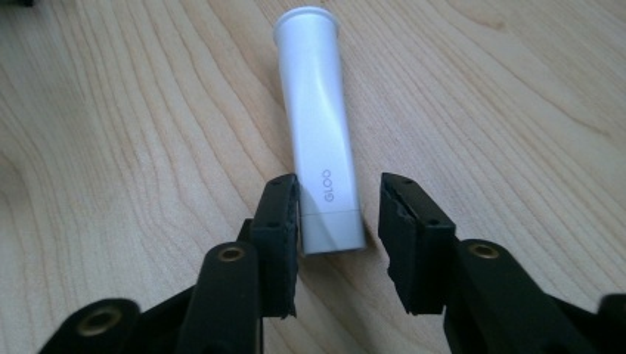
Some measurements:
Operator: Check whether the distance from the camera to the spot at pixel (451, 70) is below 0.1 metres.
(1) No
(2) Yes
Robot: (1) No
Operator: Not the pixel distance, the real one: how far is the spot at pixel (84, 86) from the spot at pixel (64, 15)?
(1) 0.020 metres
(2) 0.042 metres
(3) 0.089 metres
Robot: (2) 0.042 metres
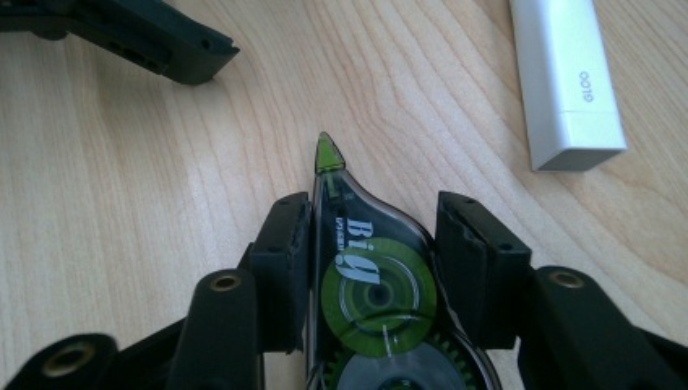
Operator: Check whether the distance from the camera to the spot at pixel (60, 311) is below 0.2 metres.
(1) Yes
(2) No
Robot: (1) Yes
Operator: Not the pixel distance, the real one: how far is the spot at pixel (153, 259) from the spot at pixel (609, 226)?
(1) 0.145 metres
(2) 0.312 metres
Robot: (1) 0.145 metres
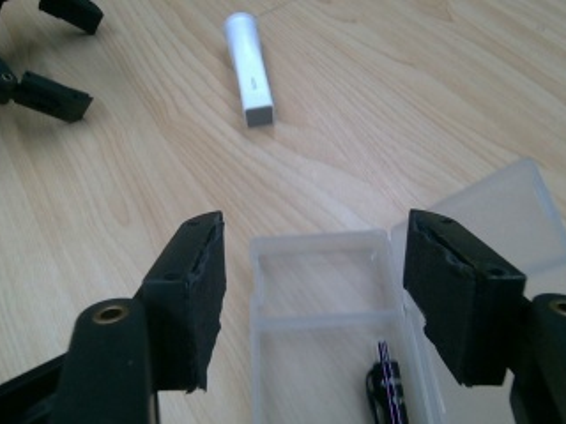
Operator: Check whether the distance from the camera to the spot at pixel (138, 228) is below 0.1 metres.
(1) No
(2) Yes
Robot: (1) No
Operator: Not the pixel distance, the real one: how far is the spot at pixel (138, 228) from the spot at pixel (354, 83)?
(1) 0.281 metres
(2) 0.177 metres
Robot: (2) 0.177 metres
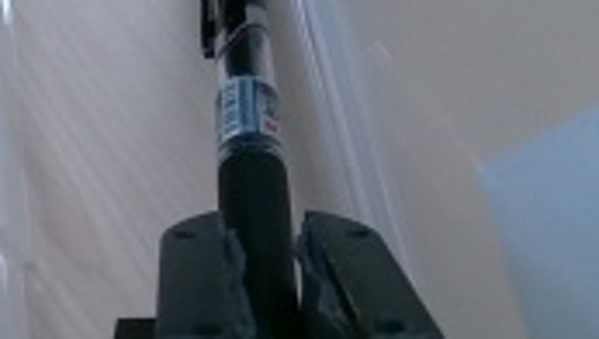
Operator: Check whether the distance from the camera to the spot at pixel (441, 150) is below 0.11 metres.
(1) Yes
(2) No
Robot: (2) No
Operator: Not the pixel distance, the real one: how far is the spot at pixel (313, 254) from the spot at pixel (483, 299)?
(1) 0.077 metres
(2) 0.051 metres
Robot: (1) 0.077 metres
